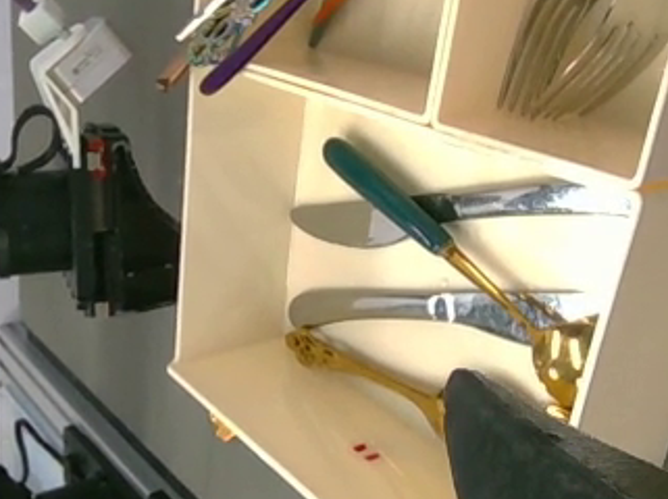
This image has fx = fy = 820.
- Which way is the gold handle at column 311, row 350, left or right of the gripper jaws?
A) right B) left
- A
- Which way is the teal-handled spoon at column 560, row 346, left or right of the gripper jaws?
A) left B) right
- B
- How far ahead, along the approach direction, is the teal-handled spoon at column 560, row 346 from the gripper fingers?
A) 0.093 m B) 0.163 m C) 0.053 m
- A
